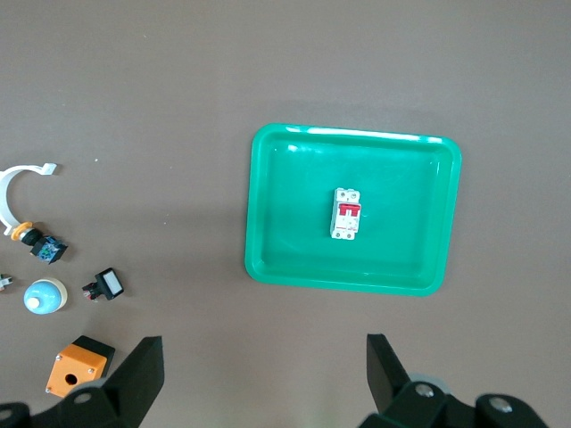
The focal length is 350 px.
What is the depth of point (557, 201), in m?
0.57
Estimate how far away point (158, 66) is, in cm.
56.1
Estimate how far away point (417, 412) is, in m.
0.09
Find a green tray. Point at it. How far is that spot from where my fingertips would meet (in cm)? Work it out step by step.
Where the fingertips would meet: pixel (264, 341), depth ≈ 16.4 cm
Green tray: pixel (405, 176), depth ≈ 57.2 cm
Ahead = object depth − fingertip depth = 57.2 − 16.4 = 40.8 cm
Right of the fingertips ≈ 20.6 cm
Down from the fingertips ≈ -12.5 cm
Total distance = √(ahead² + right² + down²) = √(40.8² + 20.6² + (-12.5)²) = 47.4 cm
